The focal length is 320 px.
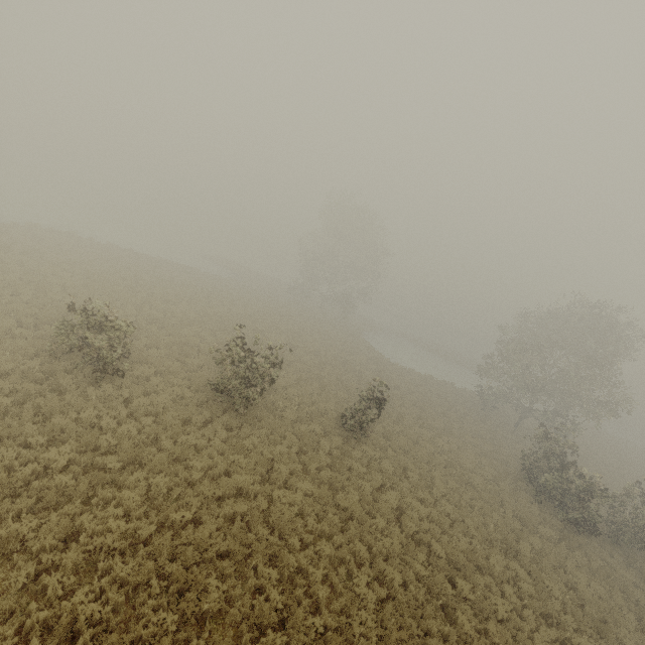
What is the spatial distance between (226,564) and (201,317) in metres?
19.9

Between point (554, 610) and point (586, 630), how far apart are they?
89 centimetres

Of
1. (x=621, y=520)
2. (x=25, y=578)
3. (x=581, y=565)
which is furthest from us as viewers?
(x=621, y=520)

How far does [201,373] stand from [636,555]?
25.2 meters

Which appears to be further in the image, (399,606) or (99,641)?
(399,606)

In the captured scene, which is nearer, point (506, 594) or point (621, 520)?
point (506, 594)

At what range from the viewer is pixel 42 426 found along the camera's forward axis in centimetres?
948

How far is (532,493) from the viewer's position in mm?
20094

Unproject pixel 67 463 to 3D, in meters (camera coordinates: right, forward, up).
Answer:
(-7.42, 9.37, -4.08)

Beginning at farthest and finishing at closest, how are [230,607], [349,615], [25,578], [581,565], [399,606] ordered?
[581,565] → [399,606] → [349,615] → [230,607] → [25,578]

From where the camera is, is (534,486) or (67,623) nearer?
(67,623)

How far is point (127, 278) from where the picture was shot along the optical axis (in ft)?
84.6

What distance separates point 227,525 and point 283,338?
19608 millimetres

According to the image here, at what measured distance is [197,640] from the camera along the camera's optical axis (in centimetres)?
658

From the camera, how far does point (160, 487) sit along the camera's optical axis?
958 centimetres

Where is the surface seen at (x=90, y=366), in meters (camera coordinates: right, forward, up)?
(-9.43, 13.09, -1.78)

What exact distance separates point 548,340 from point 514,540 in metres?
24.1

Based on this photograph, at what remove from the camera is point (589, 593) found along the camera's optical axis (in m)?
13.5

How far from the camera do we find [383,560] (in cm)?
1085
